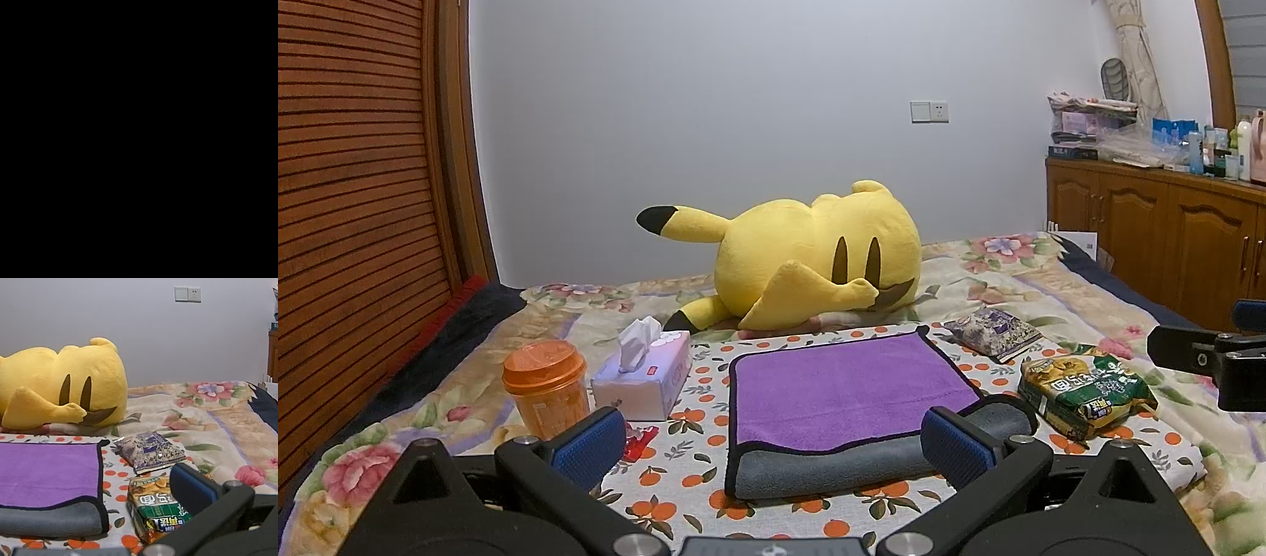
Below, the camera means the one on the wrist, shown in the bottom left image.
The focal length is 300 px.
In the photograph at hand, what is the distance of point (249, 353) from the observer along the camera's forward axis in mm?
1942

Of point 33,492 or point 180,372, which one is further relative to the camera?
point 180,372

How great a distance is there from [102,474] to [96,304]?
145.2 cm

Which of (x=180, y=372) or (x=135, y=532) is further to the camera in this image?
(x=180, y=372)

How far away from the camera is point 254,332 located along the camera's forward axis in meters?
1.899

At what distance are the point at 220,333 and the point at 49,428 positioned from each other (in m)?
1.461

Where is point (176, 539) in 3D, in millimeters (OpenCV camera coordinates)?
(10, 29, 67)

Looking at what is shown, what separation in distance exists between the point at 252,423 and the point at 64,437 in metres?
0.564

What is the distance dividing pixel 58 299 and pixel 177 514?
167.0cm

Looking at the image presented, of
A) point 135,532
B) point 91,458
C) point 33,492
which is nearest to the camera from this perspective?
point 135,532

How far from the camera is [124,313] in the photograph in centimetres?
178.6

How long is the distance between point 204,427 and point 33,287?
56.31 inches

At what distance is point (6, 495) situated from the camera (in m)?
0.447

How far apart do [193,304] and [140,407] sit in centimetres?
111.5

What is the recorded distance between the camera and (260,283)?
70.76 inches

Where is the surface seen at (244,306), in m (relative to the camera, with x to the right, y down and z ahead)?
(0.744, -0.713, 1.838)

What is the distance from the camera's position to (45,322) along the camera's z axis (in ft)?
5.738

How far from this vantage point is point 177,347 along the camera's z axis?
188.6cm

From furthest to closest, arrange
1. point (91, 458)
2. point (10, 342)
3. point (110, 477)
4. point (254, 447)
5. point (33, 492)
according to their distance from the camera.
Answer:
1. point (10, 342)
2. point (254, 447)
3. point (91, 458)
4. point (110, 477)
5. point (33, 492)

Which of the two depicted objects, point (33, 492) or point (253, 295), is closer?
point (33, 492)

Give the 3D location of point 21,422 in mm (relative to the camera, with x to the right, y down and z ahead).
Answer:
(-304, 17, 735)

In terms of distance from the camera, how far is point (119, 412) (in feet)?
2.745

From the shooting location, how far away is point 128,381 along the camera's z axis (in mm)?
1925
